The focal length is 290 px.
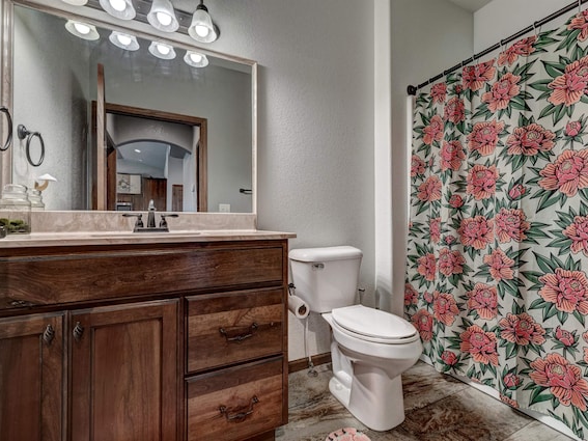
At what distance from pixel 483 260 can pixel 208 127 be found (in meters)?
1.71

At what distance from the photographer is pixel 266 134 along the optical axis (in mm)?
1783

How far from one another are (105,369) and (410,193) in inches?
77.5

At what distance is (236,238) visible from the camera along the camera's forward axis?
1.15 meters

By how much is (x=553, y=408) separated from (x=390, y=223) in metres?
1.22

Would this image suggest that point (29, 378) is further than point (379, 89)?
No

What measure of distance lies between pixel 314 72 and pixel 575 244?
65.9 inches

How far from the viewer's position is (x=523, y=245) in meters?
1.43

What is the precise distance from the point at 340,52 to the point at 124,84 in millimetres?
1386

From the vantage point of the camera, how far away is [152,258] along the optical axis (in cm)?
103

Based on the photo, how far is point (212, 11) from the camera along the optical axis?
1634mm

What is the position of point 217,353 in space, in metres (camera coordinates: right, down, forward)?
(-0.29, 0.51, 1.11)

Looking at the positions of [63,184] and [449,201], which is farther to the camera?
[449,201]

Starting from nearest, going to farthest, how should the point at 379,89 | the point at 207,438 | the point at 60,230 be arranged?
the point at 207,438, the point at 60,230, the point at 379,89

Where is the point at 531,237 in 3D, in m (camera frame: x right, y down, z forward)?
(1.16, 0.08, 1.40)

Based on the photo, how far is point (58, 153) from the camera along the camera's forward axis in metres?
1.34

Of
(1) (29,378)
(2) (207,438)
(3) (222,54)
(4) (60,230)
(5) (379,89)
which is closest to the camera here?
(1) (29,378)

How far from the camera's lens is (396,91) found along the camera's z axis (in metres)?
2.10

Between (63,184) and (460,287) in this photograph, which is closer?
(63,184)

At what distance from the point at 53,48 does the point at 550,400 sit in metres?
2.79

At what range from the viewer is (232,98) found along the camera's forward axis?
1700mm

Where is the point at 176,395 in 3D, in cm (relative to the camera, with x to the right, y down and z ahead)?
(-42, 63, 104)

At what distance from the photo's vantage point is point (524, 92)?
1453mm
